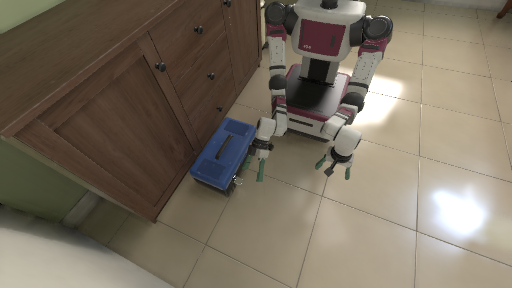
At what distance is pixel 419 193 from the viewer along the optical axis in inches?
45.08

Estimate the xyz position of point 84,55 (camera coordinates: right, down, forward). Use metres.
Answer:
(-0.471, -0.243, 0.601)

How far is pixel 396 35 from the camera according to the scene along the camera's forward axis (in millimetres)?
1970

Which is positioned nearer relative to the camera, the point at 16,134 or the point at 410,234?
the point at 16,134

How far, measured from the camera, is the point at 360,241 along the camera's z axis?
40.56 inches

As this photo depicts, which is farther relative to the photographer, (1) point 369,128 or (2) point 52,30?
(1) point 369,128

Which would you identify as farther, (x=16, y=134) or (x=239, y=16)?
(x=239, y=16)

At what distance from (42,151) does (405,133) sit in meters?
1.681

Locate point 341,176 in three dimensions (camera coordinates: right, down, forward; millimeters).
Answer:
(478, 182, 1222)

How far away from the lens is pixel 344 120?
71.8 centimetres

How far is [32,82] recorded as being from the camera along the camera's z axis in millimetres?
544

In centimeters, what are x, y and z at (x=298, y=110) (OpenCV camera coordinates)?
(23.3, -18.3, 119.7)

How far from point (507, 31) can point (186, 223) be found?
3.024m

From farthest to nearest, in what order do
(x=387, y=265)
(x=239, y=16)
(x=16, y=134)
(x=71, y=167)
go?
(x=239, y=16) → (x=387, y=265) → (x=71, y=167) → (x=16, y=134)

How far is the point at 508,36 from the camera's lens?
73.88 inches

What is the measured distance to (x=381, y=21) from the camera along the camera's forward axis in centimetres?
79.9

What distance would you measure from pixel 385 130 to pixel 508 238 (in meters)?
0.729

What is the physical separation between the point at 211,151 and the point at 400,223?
3.292ft

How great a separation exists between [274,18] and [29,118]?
865 mm

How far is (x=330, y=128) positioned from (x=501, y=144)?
1357 mm

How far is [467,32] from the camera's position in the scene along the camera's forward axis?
1.940 metres

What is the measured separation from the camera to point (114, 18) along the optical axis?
2.346 feet

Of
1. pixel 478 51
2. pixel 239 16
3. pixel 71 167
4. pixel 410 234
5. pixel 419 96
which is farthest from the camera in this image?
pixel 478 51
